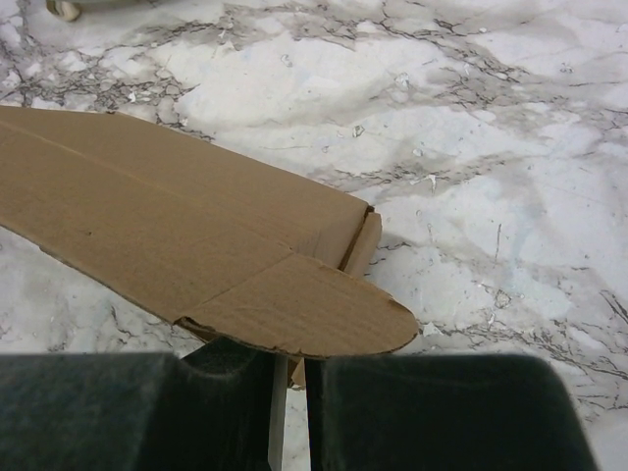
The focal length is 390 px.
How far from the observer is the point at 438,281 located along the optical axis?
0.740 feet

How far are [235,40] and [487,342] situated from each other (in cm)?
27.2

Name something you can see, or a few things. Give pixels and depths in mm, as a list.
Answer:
- lid (167, 231): 107 mm

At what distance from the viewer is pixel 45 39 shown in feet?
1.113

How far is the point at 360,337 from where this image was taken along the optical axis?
85mm

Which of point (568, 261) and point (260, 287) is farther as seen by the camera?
point (568, 261)

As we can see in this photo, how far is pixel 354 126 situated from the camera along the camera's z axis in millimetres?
257

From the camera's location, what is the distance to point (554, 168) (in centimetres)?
22.4

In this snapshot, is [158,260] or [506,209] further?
[506,209]

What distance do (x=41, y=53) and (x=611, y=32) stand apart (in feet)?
1.430

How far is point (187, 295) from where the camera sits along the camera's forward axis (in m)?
0.087

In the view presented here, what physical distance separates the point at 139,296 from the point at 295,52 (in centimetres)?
24.5

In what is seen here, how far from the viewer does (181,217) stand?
115mm

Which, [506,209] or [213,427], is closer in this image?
[213,427]

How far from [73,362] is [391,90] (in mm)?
257

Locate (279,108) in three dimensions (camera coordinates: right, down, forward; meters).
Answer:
(-0.026, -0.091, 0.272)

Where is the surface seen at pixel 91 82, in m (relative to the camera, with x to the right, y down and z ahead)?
(-0.186, -0.128, 0.317)

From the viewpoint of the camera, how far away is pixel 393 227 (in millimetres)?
238
